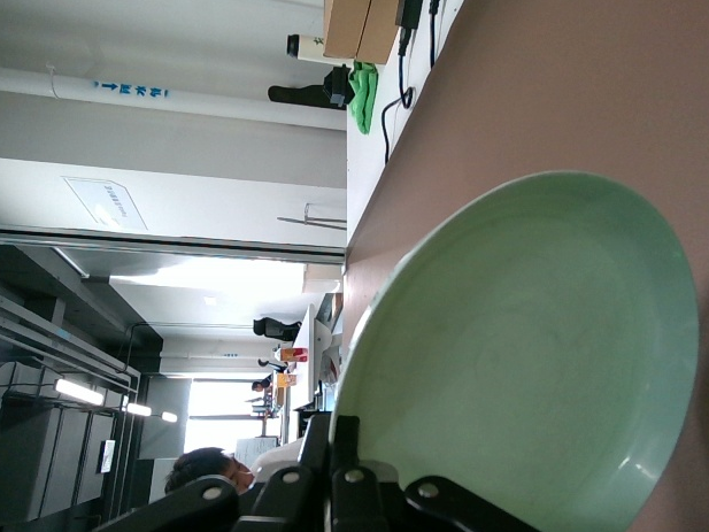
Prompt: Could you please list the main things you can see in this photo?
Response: There is a pale green plate on a brown surface, a black gripper, a cardboard box, a green cloth, black cables, a white pipe, ceiling lights and a person in the background.

Prompt: How far does the surface at <182, 36> sit from the green plate near <529, 361>? Answer in millimeters.
Response: 2540 millimetres

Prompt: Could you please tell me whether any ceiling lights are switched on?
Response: Yes, they are.

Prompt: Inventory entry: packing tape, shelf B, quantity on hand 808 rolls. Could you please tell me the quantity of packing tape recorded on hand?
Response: The recorded quantity of packing tape is 808 rolls.

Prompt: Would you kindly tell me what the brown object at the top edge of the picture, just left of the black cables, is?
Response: It looks like a cardboard box.

